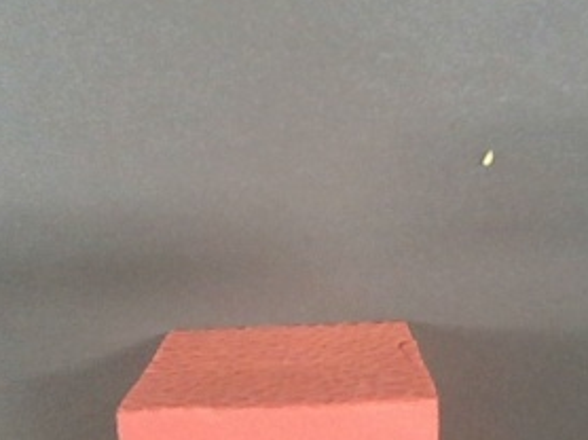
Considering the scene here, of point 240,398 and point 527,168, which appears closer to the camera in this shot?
point 240,398

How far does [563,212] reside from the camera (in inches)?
7.62

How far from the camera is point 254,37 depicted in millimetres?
191

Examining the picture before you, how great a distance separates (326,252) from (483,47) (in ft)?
0.20

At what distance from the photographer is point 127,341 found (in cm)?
20.1

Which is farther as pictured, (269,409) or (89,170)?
(89,170)

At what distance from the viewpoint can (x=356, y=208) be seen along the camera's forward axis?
19.5cm

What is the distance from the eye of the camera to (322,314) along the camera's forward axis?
0.20 meters

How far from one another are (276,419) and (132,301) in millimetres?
69

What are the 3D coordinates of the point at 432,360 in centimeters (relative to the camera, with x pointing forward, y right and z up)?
(19.9, 3.4, -3.5)

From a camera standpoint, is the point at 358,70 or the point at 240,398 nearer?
the point at 240,398

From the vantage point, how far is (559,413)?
20.0 centimetres

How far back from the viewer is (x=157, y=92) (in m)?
0.19

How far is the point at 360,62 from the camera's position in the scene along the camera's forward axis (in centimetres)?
19.1

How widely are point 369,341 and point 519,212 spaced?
48mm

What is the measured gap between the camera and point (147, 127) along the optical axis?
19.4 centimetres

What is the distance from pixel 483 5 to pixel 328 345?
0.09 metres

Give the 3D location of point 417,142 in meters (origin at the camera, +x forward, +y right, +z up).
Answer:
(0.193, 0.029, 0.018)

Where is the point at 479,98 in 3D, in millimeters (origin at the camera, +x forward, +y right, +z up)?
(191, 43, 28)

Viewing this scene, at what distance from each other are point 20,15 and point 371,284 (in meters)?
0.10

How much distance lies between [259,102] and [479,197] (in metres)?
0.06
